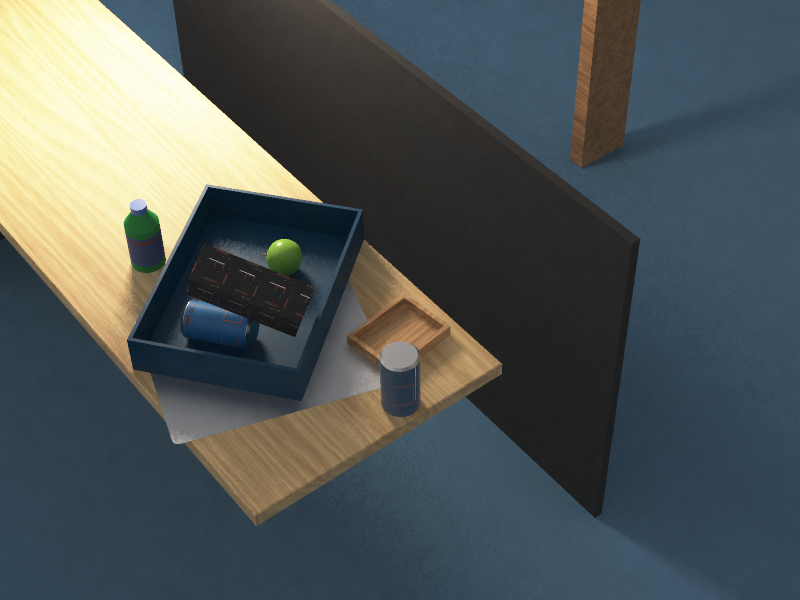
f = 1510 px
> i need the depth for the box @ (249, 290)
8.2 feet.
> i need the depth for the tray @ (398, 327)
8.6 feet.
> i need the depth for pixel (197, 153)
9.7 feet.
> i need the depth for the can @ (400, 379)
7.9 feet.
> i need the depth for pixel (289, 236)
9.2 feet.
